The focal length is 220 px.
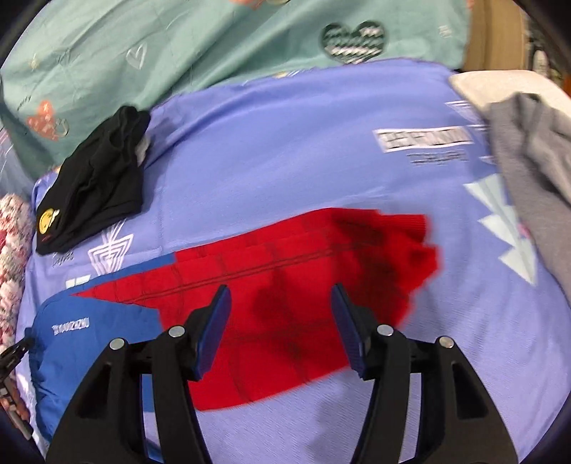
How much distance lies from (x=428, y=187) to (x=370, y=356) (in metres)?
0.207

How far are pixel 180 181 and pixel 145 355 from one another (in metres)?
0.226

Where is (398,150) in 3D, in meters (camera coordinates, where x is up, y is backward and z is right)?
(0.099, -0.224, 0.138)

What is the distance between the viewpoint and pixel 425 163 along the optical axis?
0.213m

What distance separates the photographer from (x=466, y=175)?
203 mm

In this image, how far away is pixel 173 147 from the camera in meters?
0.283

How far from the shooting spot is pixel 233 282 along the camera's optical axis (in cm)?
17.6

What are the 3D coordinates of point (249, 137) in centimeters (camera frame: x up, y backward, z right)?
(11.9, -25.5, -4.1)

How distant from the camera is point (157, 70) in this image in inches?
10.83

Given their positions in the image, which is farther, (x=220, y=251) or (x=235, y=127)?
(x=235, y=127)

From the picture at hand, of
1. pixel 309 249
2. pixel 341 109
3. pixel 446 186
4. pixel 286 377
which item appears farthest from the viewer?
pixel 341 109

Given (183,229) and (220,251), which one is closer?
(220,251)

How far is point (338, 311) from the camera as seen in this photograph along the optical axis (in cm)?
10.0

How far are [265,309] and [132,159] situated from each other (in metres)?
0.243

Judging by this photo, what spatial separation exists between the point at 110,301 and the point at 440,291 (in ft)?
1.105

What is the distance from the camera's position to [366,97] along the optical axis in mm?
257

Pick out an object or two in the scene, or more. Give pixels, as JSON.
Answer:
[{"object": "green quilt", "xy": [178, 53]}]

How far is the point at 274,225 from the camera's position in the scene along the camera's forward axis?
0.644 feet
